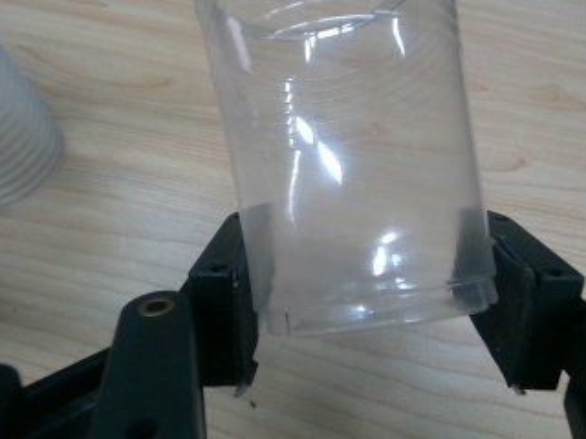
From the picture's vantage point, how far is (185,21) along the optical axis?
0.275m

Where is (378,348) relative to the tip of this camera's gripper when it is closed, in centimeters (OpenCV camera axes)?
(1.6, 4.6, 4.7)

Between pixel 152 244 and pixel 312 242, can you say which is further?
pixel 152 244

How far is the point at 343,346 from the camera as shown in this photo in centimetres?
15.9

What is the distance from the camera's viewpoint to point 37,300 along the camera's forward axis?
0.167m

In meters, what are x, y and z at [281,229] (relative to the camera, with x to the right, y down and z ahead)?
(-0.002, 0.002, 0.074)

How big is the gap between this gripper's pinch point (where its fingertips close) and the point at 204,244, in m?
0.091

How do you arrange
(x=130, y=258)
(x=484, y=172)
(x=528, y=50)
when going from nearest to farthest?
(x=130, y=258) < (x=484, y=172) < (x=528, y=50)

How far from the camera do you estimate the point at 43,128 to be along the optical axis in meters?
0.192

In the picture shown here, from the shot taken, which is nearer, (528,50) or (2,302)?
(2,302)

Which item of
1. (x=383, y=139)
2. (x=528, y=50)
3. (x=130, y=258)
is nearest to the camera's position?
(x=383, y=139)

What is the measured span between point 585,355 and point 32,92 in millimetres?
224

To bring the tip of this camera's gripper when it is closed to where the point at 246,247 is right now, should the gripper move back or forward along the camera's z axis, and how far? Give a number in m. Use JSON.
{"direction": "back", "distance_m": 0.033}

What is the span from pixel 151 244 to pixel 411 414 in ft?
0.422

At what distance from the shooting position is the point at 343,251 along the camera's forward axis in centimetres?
7.2

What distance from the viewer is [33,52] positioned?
25.1 cm

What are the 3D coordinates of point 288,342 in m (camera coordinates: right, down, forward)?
(-0.001, 0.049, 0.159)

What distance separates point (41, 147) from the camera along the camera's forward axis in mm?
192

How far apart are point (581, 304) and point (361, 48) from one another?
0.059m

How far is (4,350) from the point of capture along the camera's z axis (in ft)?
0.514

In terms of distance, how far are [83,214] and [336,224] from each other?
156mm

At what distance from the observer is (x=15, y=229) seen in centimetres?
18.5

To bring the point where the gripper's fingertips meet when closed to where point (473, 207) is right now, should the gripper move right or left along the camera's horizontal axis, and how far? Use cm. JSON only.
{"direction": "right", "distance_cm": 1.7}

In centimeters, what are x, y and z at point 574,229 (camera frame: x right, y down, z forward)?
(14.3, 0.5, 19.1)

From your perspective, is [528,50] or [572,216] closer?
[572,216]

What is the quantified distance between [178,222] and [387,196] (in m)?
0.136

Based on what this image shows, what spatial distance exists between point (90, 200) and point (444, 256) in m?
0.173
